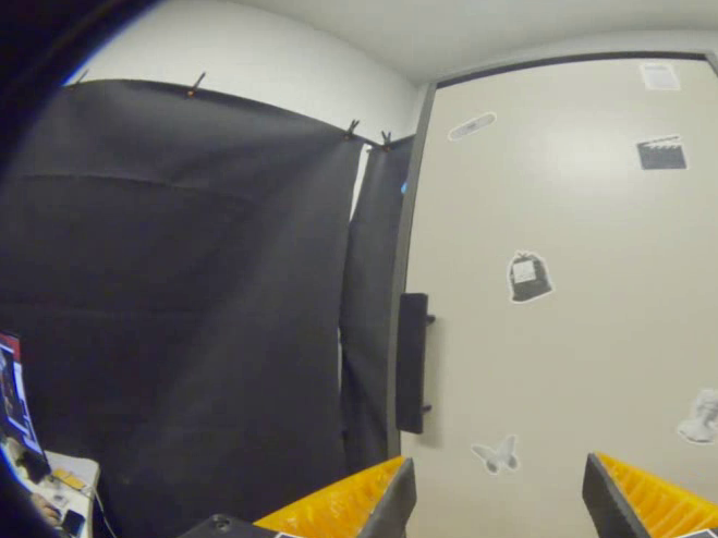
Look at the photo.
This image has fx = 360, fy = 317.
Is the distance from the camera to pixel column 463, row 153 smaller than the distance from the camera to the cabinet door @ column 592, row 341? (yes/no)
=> No
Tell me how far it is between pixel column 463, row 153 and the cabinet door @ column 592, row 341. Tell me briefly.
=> Roughly 28.2 centimeters.
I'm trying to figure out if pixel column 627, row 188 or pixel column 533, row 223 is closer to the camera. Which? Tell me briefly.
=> pixel column 627, row 188
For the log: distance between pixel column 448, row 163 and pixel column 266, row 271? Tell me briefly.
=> Looks like 99.0 centimeters.
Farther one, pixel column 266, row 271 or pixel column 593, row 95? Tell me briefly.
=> That's pixel column 266, row 271.
